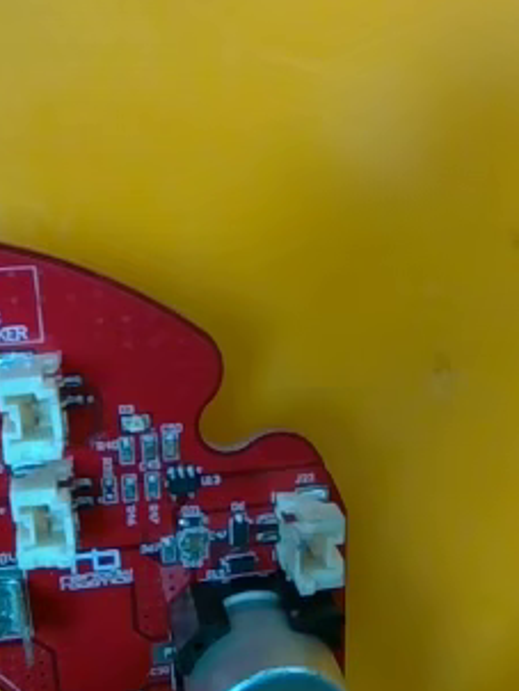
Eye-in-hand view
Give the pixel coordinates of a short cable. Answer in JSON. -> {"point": null}
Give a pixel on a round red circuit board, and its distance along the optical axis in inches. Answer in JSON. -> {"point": [12, 609], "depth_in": 3.7}
